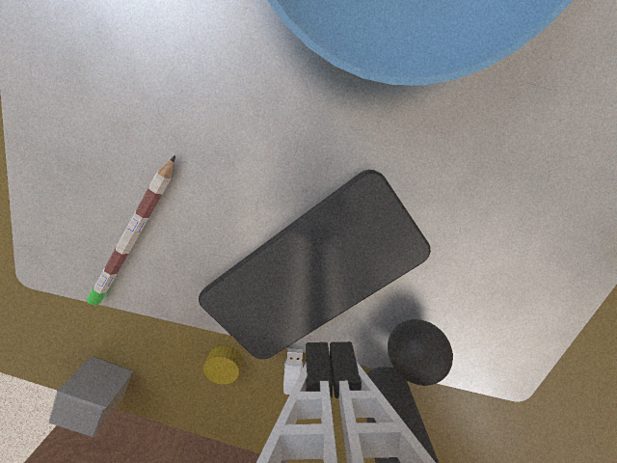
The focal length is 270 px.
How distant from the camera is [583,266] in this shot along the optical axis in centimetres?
19.4

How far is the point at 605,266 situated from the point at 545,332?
0.06 meters

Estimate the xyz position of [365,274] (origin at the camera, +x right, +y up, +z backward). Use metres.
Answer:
(0.039, -0.030, -0.188)

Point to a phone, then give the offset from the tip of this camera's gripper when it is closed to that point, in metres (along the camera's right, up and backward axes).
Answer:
(317,266), offset (-0.003, 0.029, -0.063)

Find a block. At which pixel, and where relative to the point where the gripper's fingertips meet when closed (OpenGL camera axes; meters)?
[90, 396], offset (-0.168, -0.067, -0.075)

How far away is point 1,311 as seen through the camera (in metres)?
0.21

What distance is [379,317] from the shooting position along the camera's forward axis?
210mm

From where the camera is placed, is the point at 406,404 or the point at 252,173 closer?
the point at 252,173

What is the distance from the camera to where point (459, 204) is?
7.06 inches

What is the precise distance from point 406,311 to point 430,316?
20mm

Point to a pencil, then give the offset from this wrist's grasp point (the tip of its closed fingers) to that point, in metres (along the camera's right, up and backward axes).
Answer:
[132,231], offset (-0.124, 0.053, -0.055)

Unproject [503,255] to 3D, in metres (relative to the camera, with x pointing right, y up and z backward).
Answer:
(0.137, -0.017, -0.191)

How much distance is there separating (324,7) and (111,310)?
245 mm

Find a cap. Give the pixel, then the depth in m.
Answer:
[223, 365], 0.211 m

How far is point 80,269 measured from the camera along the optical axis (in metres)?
0.20

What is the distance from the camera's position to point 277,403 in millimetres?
241

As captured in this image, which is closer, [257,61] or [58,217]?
[257,61]

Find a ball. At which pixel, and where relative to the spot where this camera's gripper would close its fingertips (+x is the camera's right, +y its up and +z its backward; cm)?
(419, 352), offset (6.2, -2.4, -5.1)

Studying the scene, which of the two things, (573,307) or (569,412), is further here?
(569,412)

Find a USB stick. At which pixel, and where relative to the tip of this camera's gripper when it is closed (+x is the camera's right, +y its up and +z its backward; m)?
(292, 368), offset (-0.022, -0.056, -0.094)

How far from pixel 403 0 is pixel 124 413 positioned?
2.334 ft

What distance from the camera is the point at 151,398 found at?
0.24 meters

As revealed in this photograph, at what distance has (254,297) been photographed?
0.639 feet
